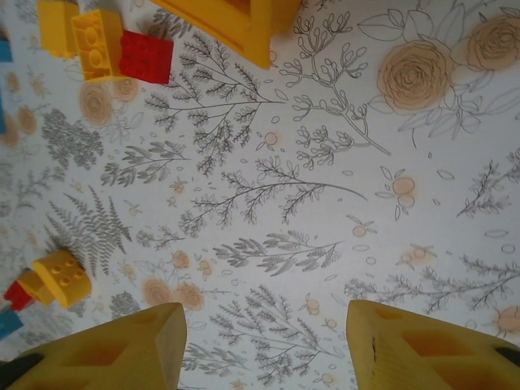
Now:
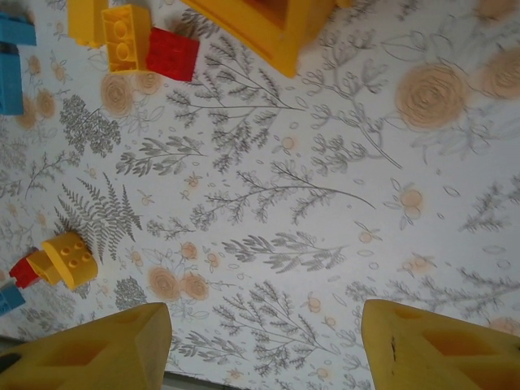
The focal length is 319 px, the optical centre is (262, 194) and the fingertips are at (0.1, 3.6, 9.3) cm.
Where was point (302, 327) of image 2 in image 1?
[303, 331]
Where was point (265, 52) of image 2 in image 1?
[235, 43]
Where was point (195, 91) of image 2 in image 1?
[173, 93]
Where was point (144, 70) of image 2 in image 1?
[118, 76]
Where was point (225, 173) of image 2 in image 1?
[210, 176]
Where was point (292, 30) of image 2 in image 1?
[258, 16]
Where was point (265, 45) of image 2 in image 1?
[234, 36]
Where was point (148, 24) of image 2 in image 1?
[119, 29]
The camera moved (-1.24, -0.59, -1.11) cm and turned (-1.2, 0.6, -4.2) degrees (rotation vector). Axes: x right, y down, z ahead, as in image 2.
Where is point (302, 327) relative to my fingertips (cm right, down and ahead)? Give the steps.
Match in image 1: (303, 331)
Lens distortion: small
Corrected for the turn = (303, 331) rotated by (1.2, -0.6, 4.2) degrees = (289, 325)
Shift in x = 289 - 302 = -13 px
Pixels from centre = 289 - 262 = 27 px
Depth = (focal length * move right - pixels from centre * move ahead) / shift = (319 * (-1.24) - 27 * (-1.11)) / (-13) = (-395.56 - (-29.97)) / (-13) = -365.59 / (-13) = 28.1 cm
Right of the camera = (x - centre x) * depth / focal length = (302 - 262) * 28.1 / 319 = 3.5 cm
Down from the camera = (y - centre y) * depth / focal length = (327 - 194) * 28.1 / 319 = 11.7 cm
Offset = (right, down, depth) - fingertips = (3.5, 11.7, 28.1) - (0.1, 3.6, 9.3) = (3.4, 8.1, 18.8) cm
Between the fingers? no
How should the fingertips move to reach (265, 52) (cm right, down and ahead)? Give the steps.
Match in image 1: (235, 43)
Lens distortion: small
Corrected for the turn = (235, 43) rotated by (1.2, -0.6, 4.2) degrees = (243, 33)
Shift in x = 243 - 265 = -22 px
Pixels from centre = 243 - 262 = -19 px
Depth = (focal length * move right - pixels from centre * move ahead) / shift = (319 * (-1.24) - (-19) * (-1.11)) / (-22) = (-395.56 - 21.09) / (-22) = -416.65 / (-22) = 18.9 cm
Right of the camera = (x - centre x) * depth / focal length = (265 - 262) * 18.9 / 319 = 0.2 cm
Down from the camera = (y - centre y) * depth / focal length = (52 - 194) * 18.9 / 319 = -8.4 cm
Offset = (right, down, depth) - fingertips = (0.2, -8.4, 18.9) - (0.1, 3.6, 9.3) = (0.1, -12.0, 9.6) cm
Between the fingers? no
